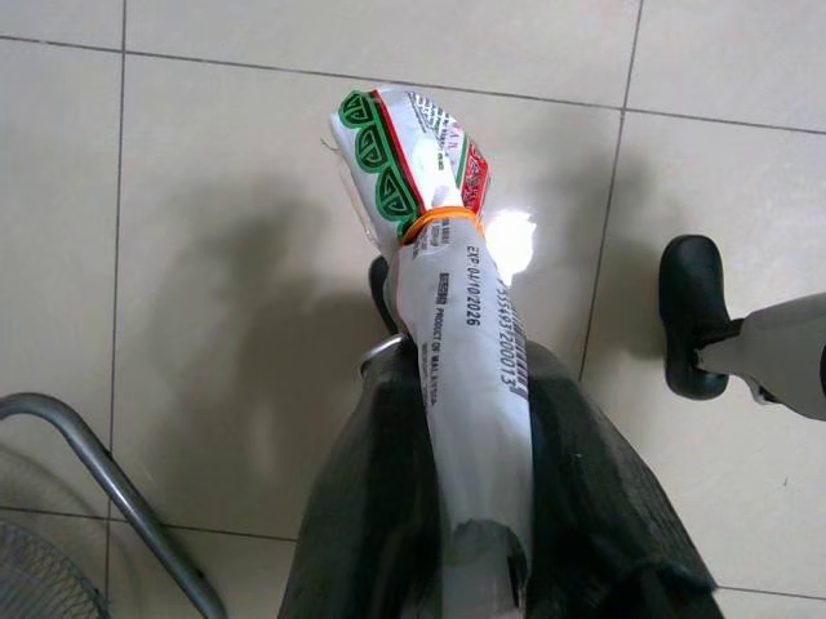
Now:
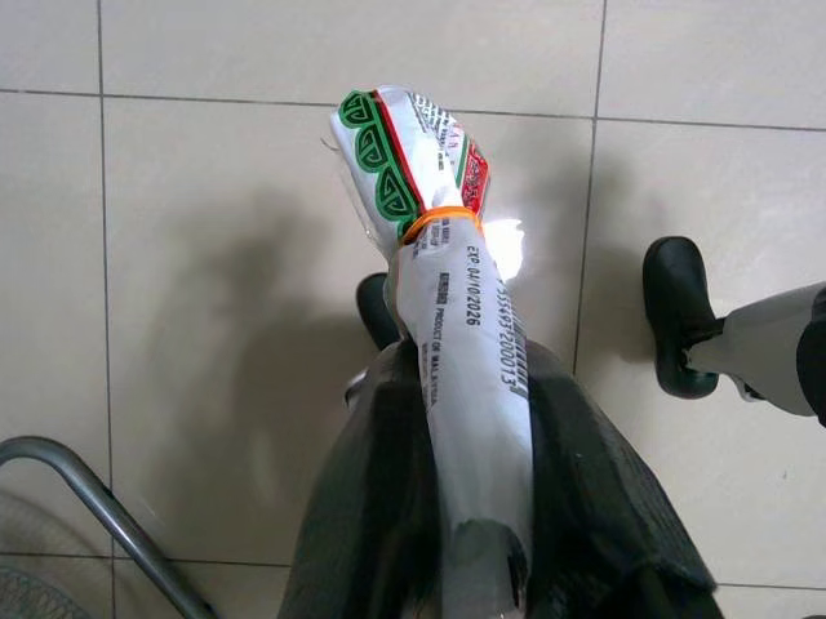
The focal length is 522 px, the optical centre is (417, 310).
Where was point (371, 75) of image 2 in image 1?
[394, 52]
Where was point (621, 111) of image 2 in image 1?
[650, 104]
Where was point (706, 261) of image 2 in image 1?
[725, 261]
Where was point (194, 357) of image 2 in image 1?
[200, 326]
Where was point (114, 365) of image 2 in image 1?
[120, 329]
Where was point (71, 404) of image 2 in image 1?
[75, 364]
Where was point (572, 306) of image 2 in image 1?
[585, 299]
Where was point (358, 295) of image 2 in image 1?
[369, 272]
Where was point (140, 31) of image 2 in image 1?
out of view
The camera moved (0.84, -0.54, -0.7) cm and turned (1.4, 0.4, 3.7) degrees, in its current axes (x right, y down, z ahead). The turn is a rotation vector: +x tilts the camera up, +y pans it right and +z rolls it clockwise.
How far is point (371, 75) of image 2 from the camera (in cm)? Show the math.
Same point in image 1: (394, 52)
Lens distortion: small
Without the rotation = (394, 52) rotated by (-1.4, -0.4, -3.7) degrees = (375, 70)
Disparity in y = 70 - 75 = -5 px, too small to triangulate
Depth: about 59.6 cm
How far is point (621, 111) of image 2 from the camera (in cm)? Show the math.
Same point in image 1: (650, 104)
Lens distortion: small
Without the rotation = (650, 104) rotated by (-1.4, -0.4, -3.7) degrees = (630, 105)
Disparity in x = 630 - 621 = 9 px, too small to triangulate
Depth: about 60.6 cm
